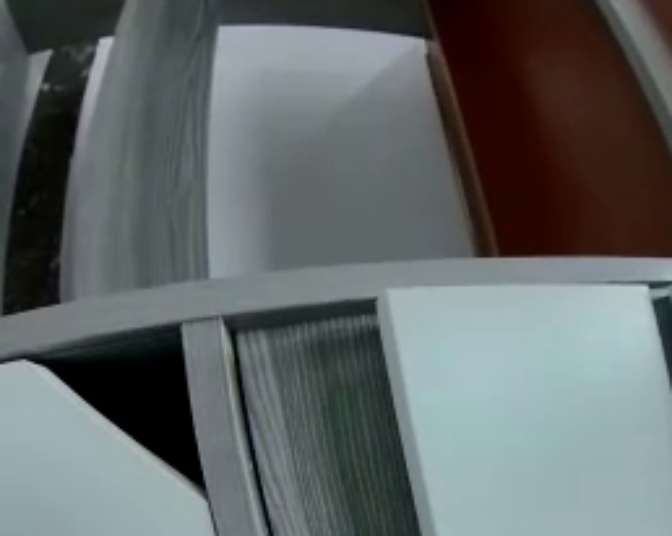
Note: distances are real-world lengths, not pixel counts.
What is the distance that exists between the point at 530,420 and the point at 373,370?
0.176ft

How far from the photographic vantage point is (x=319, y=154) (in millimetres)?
633

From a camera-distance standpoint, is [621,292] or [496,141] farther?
[496,141]

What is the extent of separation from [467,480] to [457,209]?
556 mm

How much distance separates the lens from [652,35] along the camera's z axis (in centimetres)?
25.6

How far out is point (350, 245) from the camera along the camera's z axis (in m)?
0.568

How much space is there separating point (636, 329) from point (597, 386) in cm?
3.3

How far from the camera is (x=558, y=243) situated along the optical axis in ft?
1.130

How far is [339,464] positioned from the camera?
0.379 feet

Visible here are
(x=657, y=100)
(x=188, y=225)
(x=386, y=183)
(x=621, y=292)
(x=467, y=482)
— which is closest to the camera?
(x=467, y=482)

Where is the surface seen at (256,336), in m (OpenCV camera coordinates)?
(-0.026, 0.022, 0.133)

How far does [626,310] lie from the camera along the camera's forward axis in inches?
4.93

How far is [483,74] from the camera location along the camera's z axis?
0.495m

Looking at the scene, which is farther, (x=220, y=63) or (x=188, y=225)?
(x=220, y=63)

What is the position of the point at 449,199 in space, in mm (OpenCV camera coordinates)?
(172, -113, 619)

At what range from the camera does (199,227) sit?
0.400 metres

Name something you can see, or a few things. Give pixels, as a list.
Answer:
- wood-grain strip (311, 461)

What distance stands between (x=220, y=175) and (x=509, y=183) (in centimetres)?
39.3
